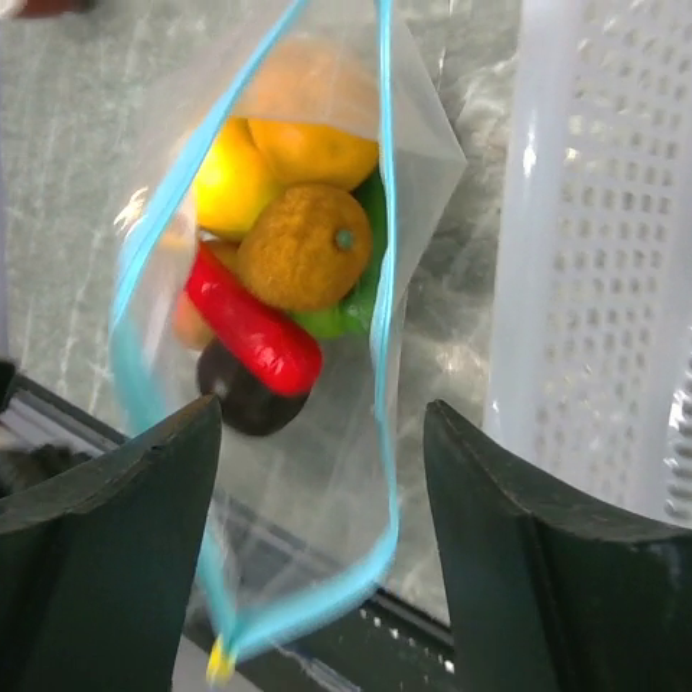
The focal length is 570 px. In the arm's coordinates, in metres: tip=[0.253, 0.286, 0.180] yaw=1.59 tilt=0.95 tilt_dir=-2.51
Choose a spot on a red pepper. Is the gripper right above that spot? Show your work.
Red pepper: pixel (261, 338)
Going straight down, the gripper lands at: (540, 342)
Offset right in the image ≈ -0.101 m
Offset up in the image ≈ 0.003 m
Image right, in the arm's axes = (cos(yaw), sin(yaw)) = (cos(1.59), sin(1.59)) = (-0.019, 1.000)
Image up, in the arm's axes = (-sin(yaw), cos(yaw)) = (-1.000, -0.019)
Move = offset right · image right + offset up · image up = -0.101 · (-0.019, 1.000) + 0.003 · (-1.000, -0.019) = (-0.001, -0.101) m
New position = tip + move = (0.253, 0.286) + (-0.001, -0.101) = (0.252, 0.185) m
Distance to move = √((-0.001)² + (-0.101)²) = 0.101 m
Lined up (within 0.02 m)? 0.101 ≥ 0.02, so no
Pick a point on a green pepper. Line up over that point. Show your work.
Green pepper: pixel (351, 316)
Going straight down, the gripper lands at: (540, 342)
Offset right in the image ≈ -0.080 m
Offset up in the image ≈ 0.012 m
Image right, in the arm's axes = (cos(yaw), sin(yaw)) = (cos(1.59), sin(1.59)) = (-0.019, 1.000)
Image up, in the arm's axes = (-sin(yaw), cos(yaw)) = (-1.000, -0.019)
Move = offset right · image right + offset up · image up = -0.080 · (-0.019, 1.000) + 0.012 · (-1.000, -0.019) = (-0.010, -0.080) m
New position = tip + move = (0.253, 0.286) + (-0.010, -0.080) = (0.243, 0.206) m
Distance to move = √((-0.010)² + (-0.080)²) = 0.081 m
Already lined up (within 0.02 m)? 0.081 ≥ 0.02, so no
